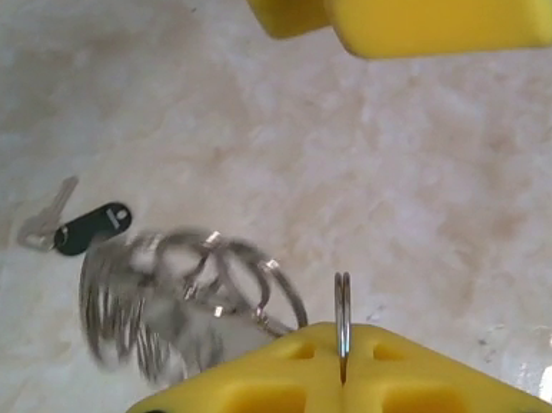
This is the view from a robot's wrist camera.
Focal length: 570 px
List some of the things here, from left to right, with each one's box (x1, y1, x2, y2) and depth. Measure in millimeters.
1. silver key: [17, 176, 79, 252]; 349 mm
2. black key tag: [54, 201, 133, 256]; 348 mm

